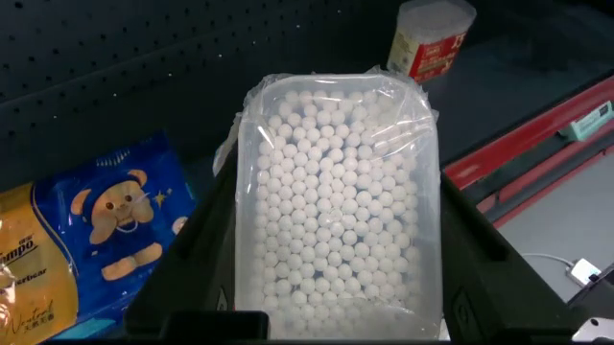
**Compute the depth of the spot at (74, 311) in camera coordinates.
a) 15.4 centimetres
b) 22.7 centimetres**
b

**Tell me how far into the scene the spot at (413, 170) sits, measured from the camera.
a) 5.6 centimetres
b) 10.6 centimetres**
b

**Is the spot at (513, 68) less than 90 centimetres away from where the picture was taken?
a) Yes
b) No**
a

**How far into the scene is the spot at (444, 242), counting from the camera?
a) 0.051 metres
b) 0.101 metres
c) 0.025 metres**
b

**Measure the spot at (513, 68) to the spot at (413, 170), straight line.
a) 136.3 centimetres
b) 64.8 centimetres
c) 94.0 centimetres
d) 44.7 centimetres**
d

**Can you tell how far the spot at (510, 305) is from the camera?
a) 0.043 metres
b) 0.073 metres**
b

